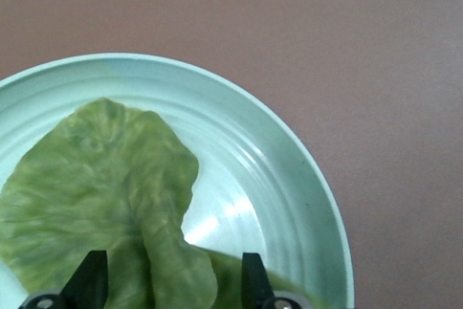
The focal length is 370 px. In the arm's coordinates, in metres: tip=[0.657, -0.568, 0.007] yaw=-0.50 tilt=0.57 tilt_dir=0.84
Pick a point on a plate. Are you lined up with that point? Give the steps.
Plate: pixel (290, 166)
Going straight down, the gripper lands at: (173, 281)
Gap right in the picture ≈ 0.050 m
Gap up in the picture ≈ 0.046 m
Picture right, in the arm's axes = (cos(yaw), sin(yaw)) = (cos(-0.50), sin(-0.50)) = (0.878, -0.479)
Picture up, in the arm's axes = (-sin(yaw), cos(yaw)) = (0.479, 0.878)
Move = gap right × picture right + gap up × picture up = 0.050 × (0.878, -0.479) + 0.046 × (0.479, 0.878) = (0.066, 0.016) m
Goal = tip + move = (0.657, -0.568) + (0.066, 0.016) = (0.723, -0.552) m
Distance to move = √(0.066² + 0.016²) = 0.068 m
Lined up (within 0.02 m)? 0.068 ≥ 0.02, so no
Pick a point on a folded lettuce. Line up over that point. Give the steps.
Folded lettuce: pixel (100, 205)
Going straight down, the gripper lands at: (173, 281)
Gap right in the picture ≈ -0.033 m
Gap up in the picture ≈ 0.030 m
Picture right, in the arm's axes = (cos(yaw), sin(yaw)) = (cos(-0.50), sin(-0.50)) = (0.878, -0.479)
Picture up, in the arm's axes = (-sin(yaw), cos(yaw)) = (0.479, 0.878)
Move = gap right × picture right + gap up × picture up = -0.033 × (0.878, -0.479) + 0.030 × (0.479, 0.878) = (-0.015, 0.042) m
Goal = tip + move = (0.657, -0.568) + (-0.015, 0.042) = (0.642, -0.526) m
Distance to move = √((-0.015)² + 0.042²) = 0.045 m
Lined up to begin with (within 0.02 m)? 0.045 ≥ 0.02, so no
